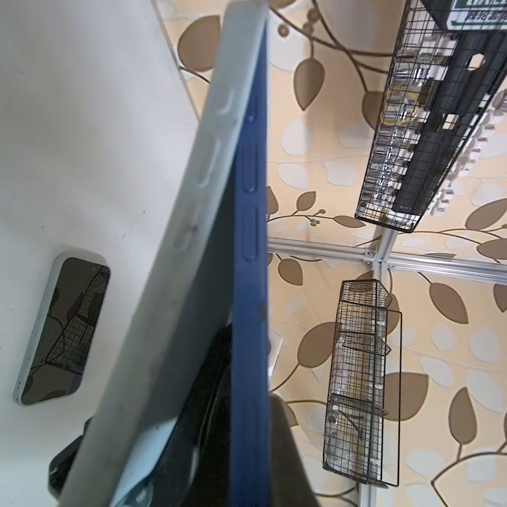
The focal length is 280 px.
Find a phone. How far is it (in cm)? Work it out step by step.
Location: (55, 360)
Edges: (35, 323), (91, 340)
Span in pixels = √((91 − 35)² + (340 − 323)²) = 59 px
Actual span ≈ 7.0 cm
Distance = focal length × actual span / span in pixels = 280 × 7.0 / 59 = 33.2 cm
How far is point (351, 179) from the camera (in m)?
0.621
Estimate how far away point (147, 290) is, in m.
0.061
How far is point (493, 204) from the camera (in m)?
0.578
